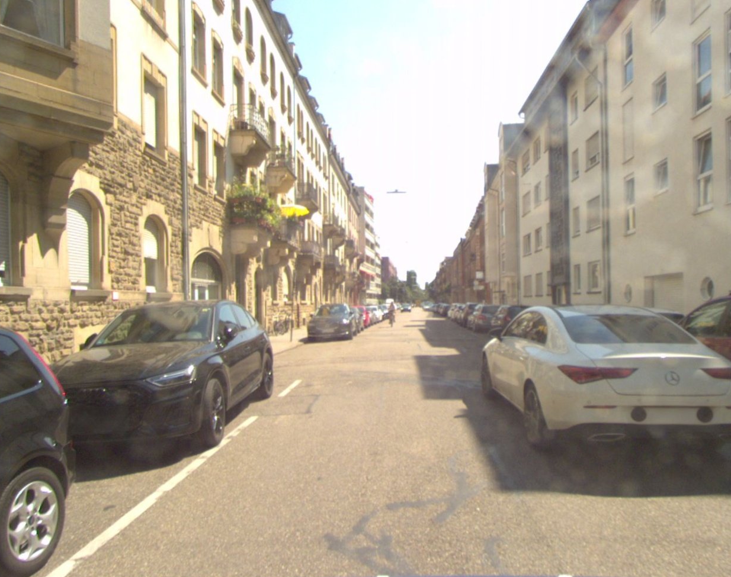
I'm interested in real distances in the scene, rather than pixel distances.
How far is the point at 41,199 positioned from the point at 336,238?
41.0 meters

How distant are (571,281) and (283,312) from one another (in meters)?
15.0

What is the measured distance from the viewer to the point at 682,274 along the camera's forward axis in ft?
54.1

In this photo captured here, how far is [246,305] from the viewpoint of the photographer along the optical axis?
74.3ft

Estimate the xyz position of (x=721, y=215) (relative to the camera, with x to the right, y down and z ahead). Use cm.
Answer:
(945, -191, 1403)

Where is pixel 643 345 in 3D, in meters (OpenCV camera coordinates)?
(2.57, 0.53, 4.86)

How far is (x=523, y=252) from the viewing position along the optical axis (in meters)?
37.8

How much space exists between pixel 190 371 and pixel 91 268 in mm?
7517

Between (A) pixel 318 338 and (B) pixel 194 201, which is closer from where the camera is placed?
(B) pixel 194 201

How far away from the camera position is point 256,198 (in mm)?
20875

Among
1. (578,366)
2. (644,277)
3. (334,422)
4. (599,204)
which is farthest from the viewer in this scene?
(599,204)

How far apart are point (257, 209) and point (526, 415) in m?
17.2

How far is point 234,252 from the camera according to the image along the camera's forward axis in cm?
2077

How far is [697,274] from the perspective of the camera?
15.2 meters

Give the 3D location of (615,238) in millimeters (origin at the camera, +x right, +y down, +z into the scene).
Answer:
(10082, -1998, 21318)

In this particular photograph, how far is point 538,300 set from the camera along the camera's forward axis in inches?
1325

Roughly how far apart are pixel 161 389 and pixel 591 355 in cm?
404

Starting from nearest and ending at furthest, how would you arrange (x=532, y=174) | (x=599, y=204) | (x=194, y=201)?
(x=194, y=201) < (x=599, y=204) < (x=532, y=174)

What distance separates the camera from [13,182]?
943 centimetres

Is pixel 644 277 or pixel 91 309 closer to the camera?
pixel 91 309

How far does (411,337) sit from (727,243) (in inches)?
499

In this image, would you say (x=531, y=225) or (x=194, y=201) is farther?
(x=531, y=225)

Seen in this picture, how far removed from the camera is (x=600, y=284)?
2329 cm
